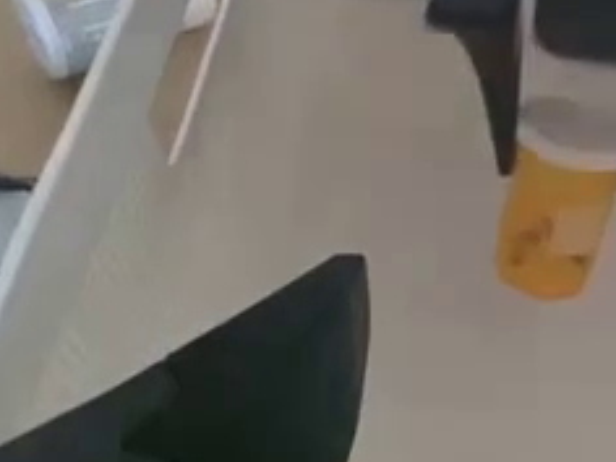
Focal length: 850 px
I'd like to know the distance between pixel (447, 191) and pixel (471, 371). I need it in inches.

4.0 inches

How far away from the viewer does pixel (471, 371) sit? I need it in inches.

15.1 inches

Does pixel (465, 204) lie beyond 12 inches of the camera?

Yes

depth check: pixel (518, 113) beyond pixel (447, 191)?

No

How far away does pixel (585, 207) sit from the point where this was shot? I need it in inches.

12.0 inches

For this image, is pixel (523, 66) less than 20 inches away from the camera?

Yes

